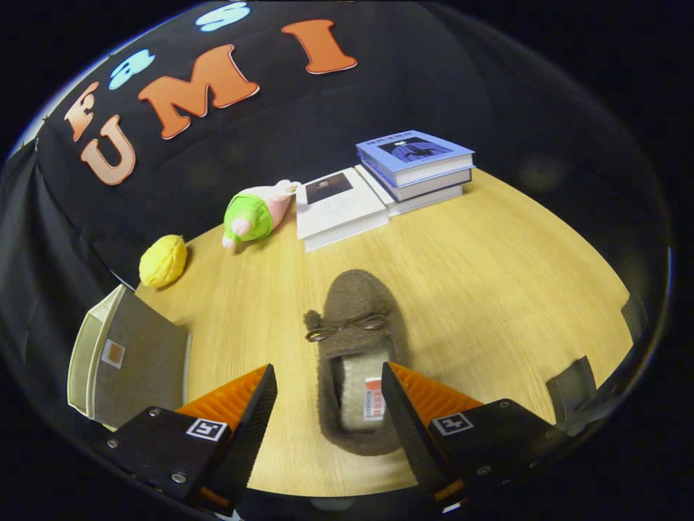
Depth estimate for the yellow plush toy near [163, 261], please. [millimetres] roughly 486 mm
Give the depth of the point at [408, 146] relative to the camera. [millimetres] roughly 425 mm
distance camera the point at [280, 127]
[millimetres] roughly 596 mm
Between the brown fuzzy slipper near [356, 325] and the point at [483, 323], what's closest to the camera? the brown fuzzy slipper near [356, 325]
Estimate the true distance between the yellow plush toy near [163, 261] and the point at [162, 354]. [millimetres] roughly 342 mm
